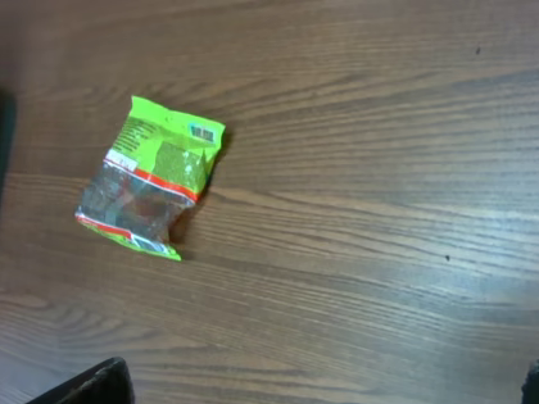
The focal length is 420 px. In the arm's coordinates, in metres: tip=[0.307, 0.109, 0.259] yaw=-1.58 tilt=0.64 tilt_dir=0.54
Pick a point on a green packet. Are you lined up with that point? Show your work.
Green packet: at (146, 185)
Spot straight below the gripper: (445, 304)
Offset right in the picture ≈ -0.300 m
Offset up in the picture ≈ 0.118 m
Picture right, in the arm's axes = (cos(yaw), sin(yaw)) = (cos(-1.58), sin(-1.58)) = (-0.009, -1.000)
Picture up, in the arm's axes = (-sin(yaw), cos(yaw)) = (1.000, -0.009)
Move = offset right × picture right + offset up × picture up = -0.300 × (-0.009, -1.000) + 0.118 × (1.000, -0.009) = (0.121, 0.299) m
New position = tip + move = (0.307, 0.109) + (0.121, 0.299) = (0.428, 0.408) m
Distance to move = √(0.121² + 0.299²) = 0.323 m
Lined up (within 0.02 m)? 0.323 ≥ 0.02, so no
